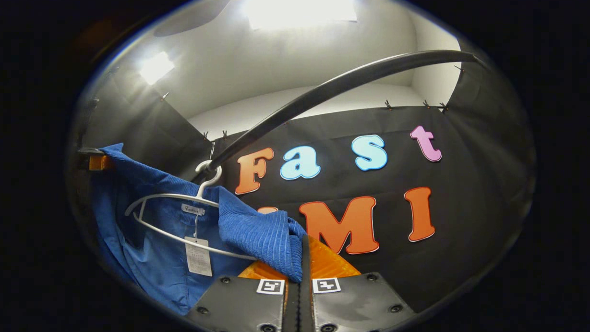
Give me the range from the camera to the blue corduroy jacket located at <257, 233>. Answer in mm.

~115 millimetres

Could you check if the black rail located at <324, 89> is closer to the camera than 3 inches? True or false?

false

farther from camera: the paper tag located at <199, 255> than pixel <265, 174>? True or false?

false

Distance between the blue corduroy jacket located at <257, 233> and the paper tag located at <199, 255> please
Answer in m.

~0.141 metres

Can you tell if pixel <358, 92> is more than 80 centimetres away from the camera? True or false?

true

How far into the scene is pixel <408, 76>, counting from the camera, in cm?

~147.0 centimetres

